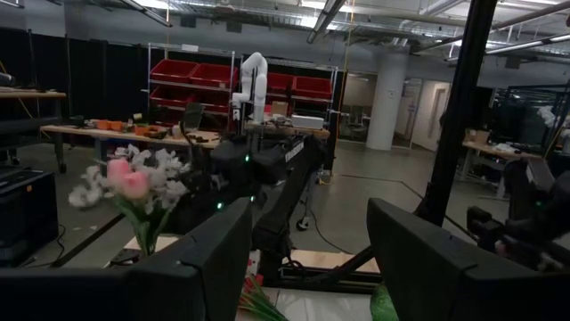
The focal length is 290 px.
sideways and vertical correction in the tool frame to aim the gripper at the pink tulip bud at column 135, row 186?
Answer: left: 9.4 inches; down: 4.9 inches
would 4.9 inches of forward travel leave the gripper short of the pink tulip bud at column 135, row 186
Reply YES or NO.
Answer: YES
